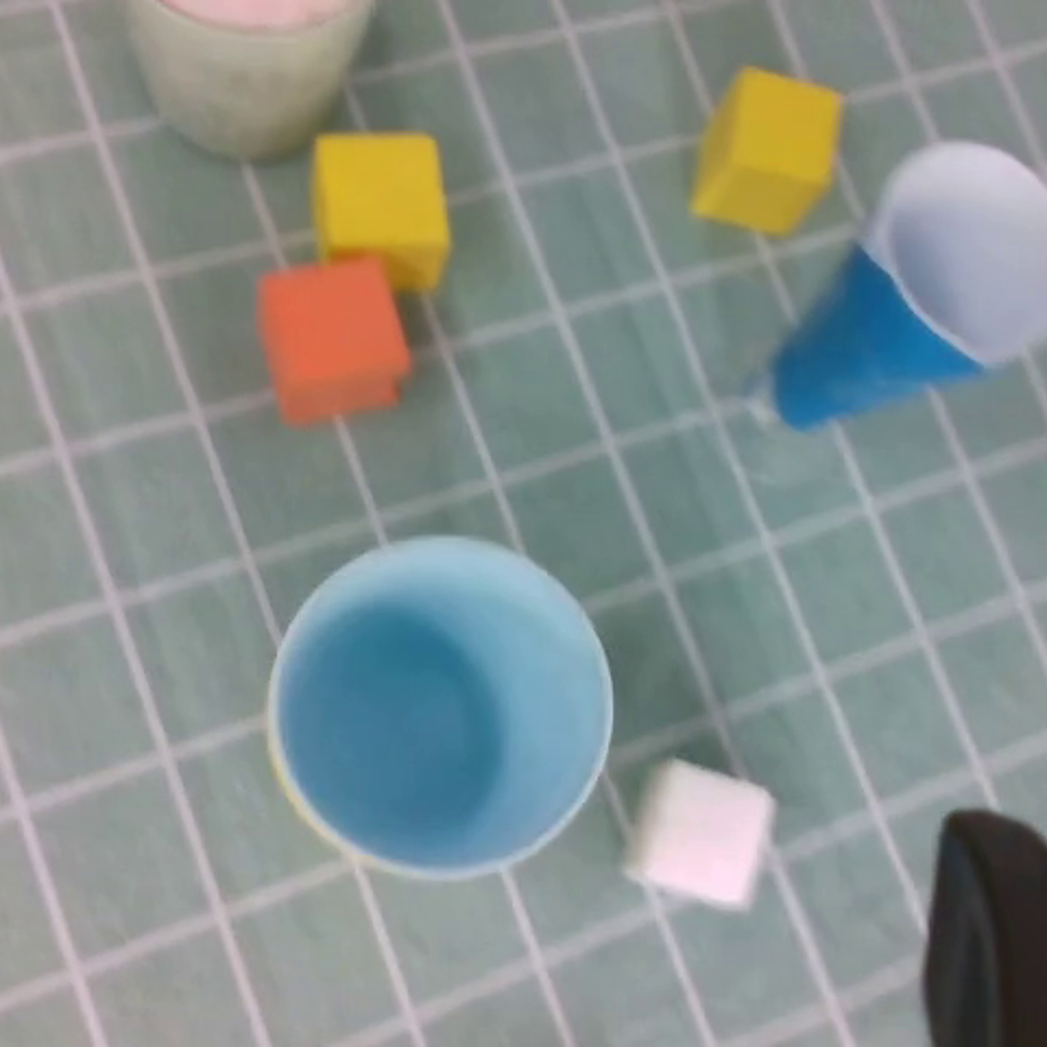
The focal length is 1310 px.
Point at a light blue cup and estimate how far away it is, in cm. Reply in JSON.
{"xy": [963, 282], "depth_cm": 33.1}
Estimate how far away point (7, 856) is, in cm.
36.6
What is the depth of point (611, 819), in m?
0.410
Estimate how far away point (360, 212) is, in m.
0.393
